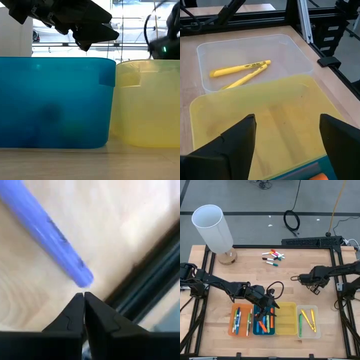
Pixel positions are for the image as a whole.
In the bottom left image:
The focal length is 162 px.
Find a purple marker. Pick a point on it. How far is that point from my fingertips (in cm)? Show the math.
Where the fingertips would meet: pixel (82, 298), depth ≈ 10.9 cm
Purple marker: pixel (40, 227), depth ≈ 11.2 cm
Ahead = object depth − fingertip depth = 11.2 − 10.9 = 0.3 cm
Right of the fingertips ≈ -2.8 cm
Down from the fingertips ≈ -4.8 cm
Distance = √(ahead² + right² + down²) = √(0.3² + (-2.8)² + (-4.8)²) = 5.6 cm
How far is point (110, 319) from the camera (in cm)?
6.7
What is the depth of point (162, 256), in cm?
18.8
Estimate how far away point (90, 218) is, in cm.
13.4
